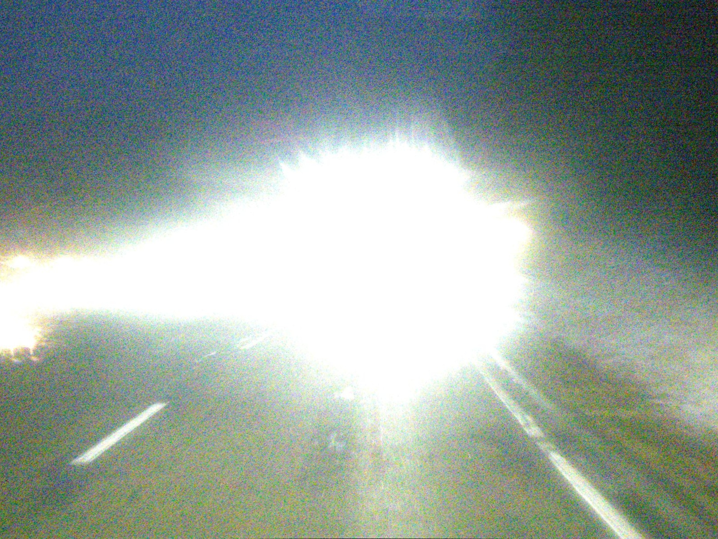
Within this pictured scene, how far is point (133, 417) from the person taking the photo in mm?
13350

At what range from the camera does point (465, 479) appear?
33.5 ft

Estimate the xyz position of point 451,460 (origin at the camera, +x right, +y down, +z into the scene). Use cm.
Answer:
(66, 136, 1107)

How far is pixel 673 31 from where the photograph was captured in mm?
30295

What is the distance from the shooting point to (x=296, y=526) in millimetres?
8401

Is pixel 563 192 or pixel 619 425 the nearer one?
pixel 619 425

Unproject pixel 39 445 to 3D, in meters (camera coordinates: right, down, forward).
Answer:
(-2.45, 1.34, 11.79)

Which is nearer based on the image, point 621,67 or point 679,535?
point 679,535

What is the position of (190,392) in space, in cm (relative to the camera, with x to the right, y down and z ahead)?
(-174, 126, 1585)

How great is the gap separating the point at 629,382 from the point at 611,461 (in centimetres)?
597

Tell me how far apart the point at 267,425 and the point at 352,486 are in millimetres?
3381

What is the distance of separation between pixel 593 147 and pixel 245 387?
46.4 meters

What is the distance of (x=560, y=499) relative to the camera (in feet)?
30.4

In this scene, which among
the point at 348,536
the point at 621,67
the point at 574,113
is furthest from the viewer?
the point at 574,113

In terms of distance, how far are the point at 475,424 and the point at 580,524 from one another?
5.10 meters

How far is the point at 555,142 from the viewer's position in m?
61.7

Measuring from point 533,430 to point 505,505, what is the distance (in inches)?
146

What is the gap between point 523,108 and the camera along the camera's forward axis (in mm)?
61689

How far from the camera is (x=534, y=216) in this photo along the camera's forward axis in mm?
62017

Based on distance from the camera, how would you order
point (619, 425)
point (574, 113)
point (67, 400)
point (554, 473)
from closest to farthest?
point (554, 473) < point (619, 425) < point (67, 400) < point (574, 113)

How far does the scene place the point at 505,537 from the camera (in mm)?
8216

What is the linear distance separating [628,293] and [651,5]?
252 inches
